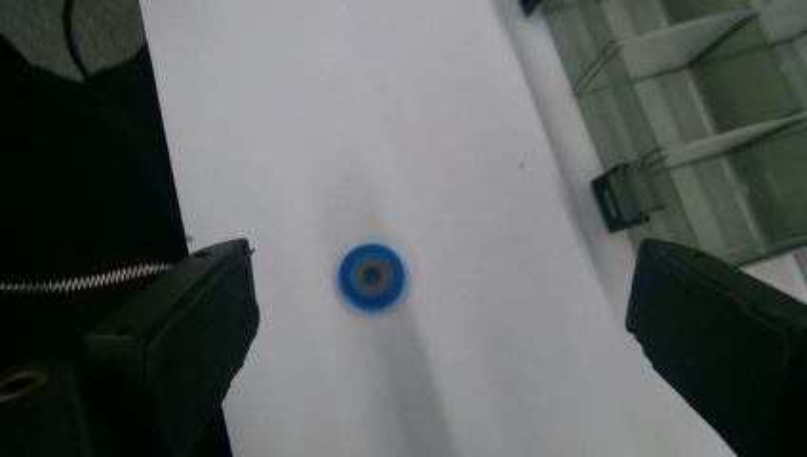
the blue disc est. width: 29mm.
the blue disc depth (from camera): 186mm.
